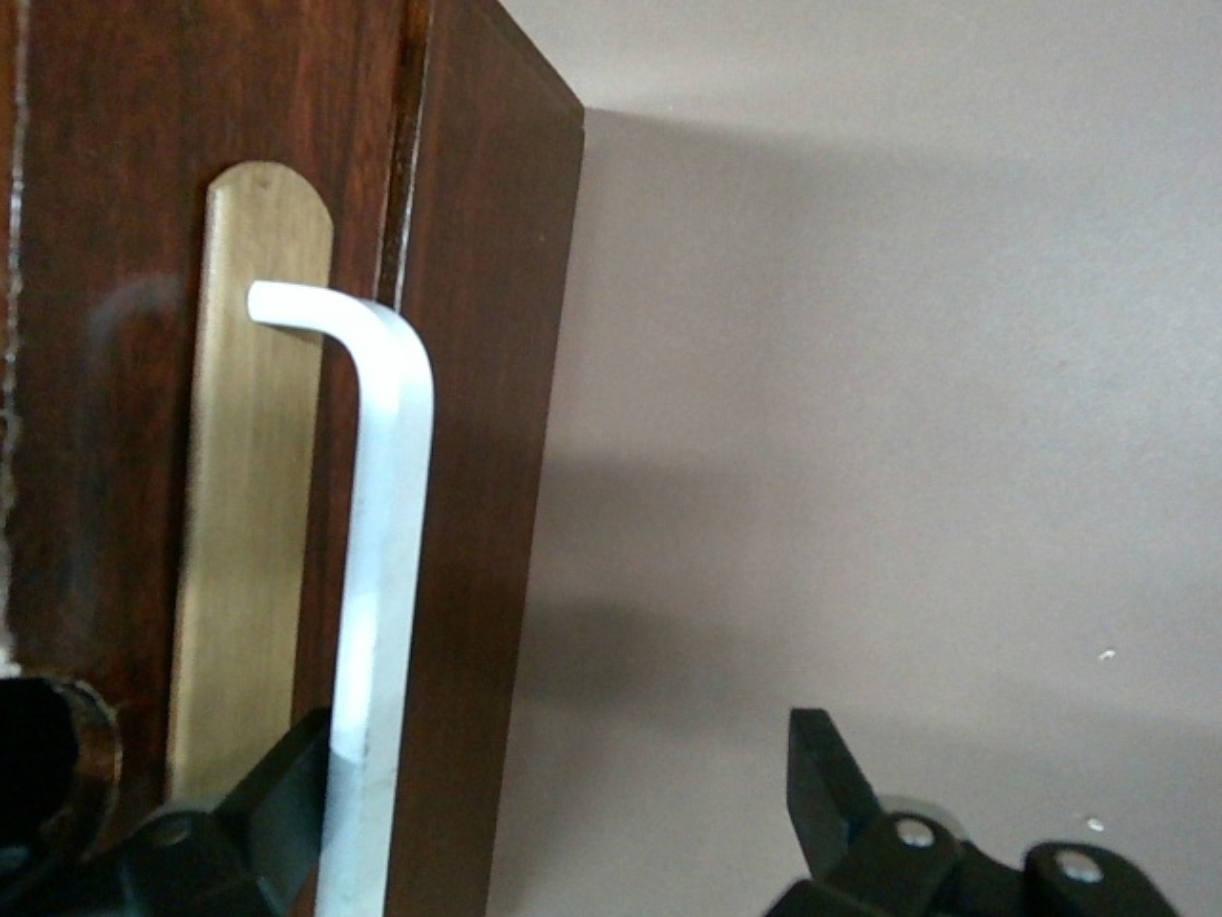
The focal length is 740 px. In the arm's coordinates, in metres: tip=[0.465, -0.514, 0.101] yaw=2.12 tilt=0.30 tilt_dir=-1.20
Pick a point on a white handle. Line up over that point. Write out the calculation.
White handle: pixel (384, 344)
Spot straight below the gripper: (680, 624)
Gap right in the image: about -0.016 m
Gap up in the image: about 0.085 m
Image right, in the arm's axes = (cos(yaw), sin(yaw)) = (cos(2.12), sin(2.12)) = (-0.522, 0.853)
Image up, in the arm's axes = (-sin(yaw), cos(yaw)) = (-0.853, -0.522)
Move = gap right * image right + gap up * image up = -0.016 * (-0.522, 0.853) + 0.085 * (-0.853, -0.522) = (-0.064, -0.058) m
New position = tip + move = (0.465, -0.514) + (-0.064, -0.058) = (0.401, -0.572) m
Distance to move = sqrt((-0.064)^2 + (-0.058)^2) = 0.086 m
Lined up already (within 0.02 m)? 0.086 >= 0.02, so no
